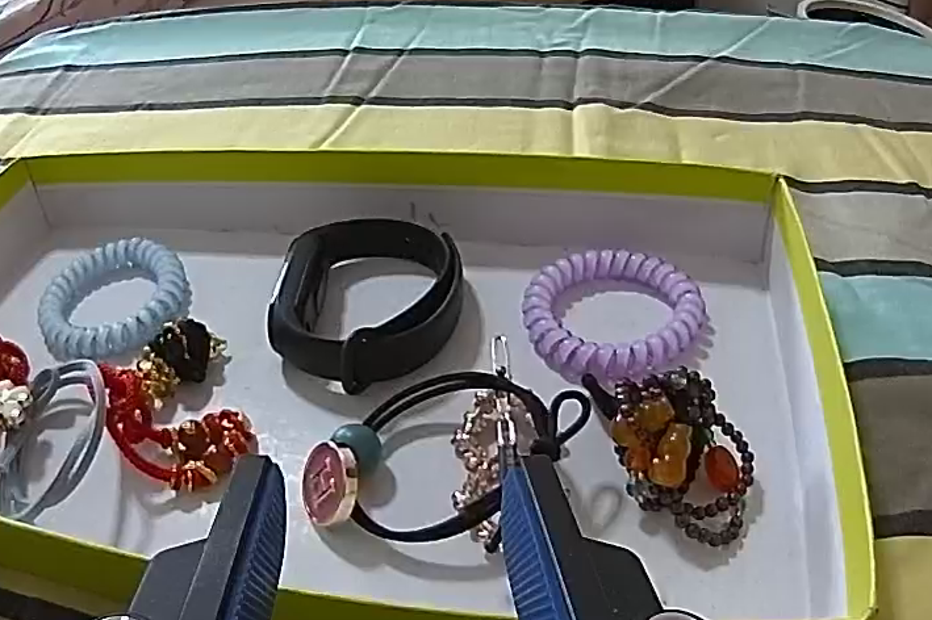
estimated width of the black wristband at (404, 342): 5 cm
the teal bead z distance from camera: 20 cm
